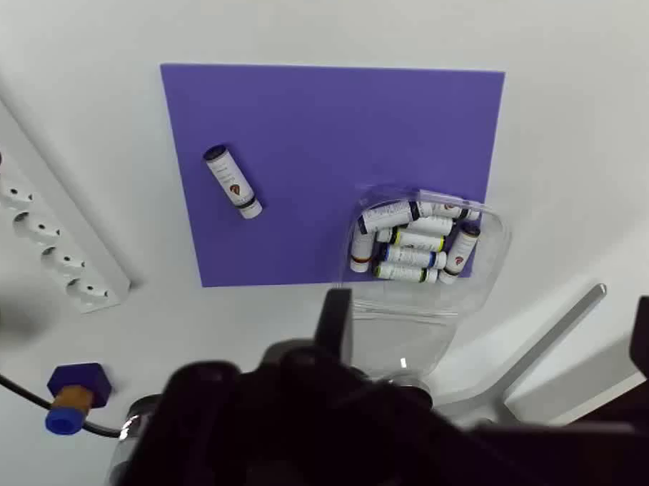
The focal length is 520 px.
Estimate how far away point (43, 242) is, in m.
0.509
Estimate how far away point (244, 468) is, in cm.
11.4
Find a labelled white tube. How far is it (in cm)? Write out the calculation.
Location: (390, 271)
Endpoints: (374, 269), (436, 275)
Span in pixels = sqrt((436 - 374)^2 + (275 - 269)^2) = 62 px
True span: about 7.8 cm
Distance = focal length * true span / span in pixels = 520 * 7.8 / 62 = 65.4 cm
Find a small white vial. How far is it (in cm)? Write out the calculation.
Location: (218, 158)
Endpoints: (211, 148), (255, 216)
Span in pixels = sqrt((255 - 211)^2 + (216 - 148)^2) = 81 px
True span: about 8.3 cm
Distance = focal length * true span / span in pixels = 520 * 8.3 / 81 = 53.3 cm
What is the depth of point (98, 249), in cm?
55.5
